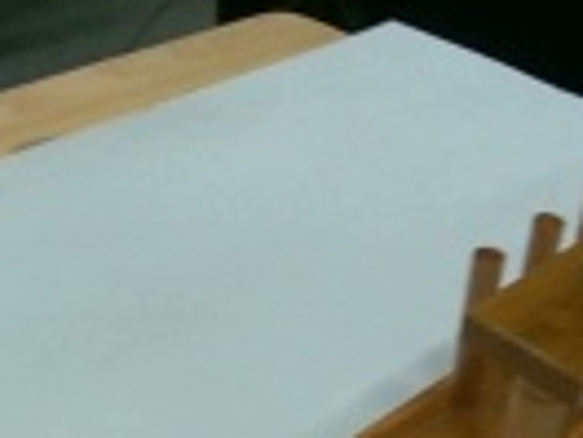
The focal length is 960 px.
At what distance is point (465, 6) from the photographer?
1.250 metres

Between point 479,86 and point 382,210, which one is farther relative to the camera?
point 479,86

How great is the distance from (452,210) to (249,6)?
1207 millimetres

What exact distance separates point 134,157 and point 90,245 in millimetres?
77

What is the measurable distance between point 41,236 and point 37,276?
29mm

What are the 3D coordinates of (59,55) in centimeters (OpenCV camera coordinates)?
(-48.4, -33.6, 205.4)

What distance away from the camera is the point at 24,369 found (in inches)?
13.09

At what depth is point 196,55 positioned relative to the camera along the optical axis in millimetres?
623

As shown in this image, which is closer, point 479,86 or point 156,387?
point 156,387

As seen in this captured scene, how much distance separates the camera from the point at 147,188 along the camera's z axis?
44.2 cm

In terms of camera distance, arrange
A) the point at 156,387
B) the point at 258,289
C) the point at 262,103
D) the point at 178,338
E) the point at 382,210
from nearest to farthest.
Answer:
the point at 156,387 < the point at 178,338 < the point at 258,289 < the point at 382,210 < the point at 262,103

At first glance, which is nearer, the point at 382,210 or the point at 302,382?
the point at 302,382

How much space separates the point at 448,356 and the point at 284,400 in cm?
6.7

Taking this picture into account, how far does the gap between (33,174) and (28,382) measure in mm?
143

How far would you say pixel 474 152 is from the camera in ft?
1.614

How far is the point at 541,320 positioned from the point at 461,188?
229mm

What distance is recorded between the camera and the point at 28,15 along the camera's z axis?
7.303 feet

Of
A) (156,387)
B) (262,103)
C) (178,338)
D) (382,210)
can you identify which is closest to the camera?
(156,387)

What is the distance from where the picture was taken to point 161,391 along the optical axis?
12.92 inches

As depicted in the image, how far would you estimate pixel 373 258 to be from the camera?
0.405m

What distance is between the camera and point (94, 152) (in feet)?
1.534

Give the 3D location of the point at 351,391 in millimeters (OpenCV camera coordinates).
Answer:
(21, 61, 334)

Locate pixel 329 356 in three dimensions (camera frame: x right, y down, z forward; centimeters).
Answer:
(1.4, 5.1, 34.9)
